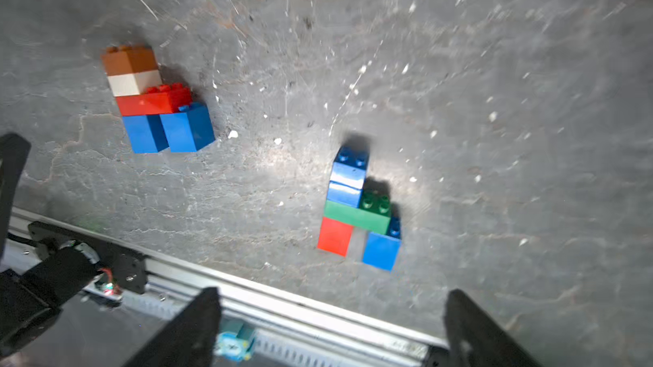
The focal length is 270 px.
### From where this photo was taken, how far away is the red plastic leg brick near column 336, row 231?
about 0.275 m

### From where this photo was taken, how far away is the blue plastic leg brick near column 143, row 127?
about 0.280 m

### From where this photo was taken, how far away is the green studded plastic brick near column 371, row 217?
about 0.259 m

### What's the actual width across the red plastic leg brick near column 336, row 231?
about 0.031 m

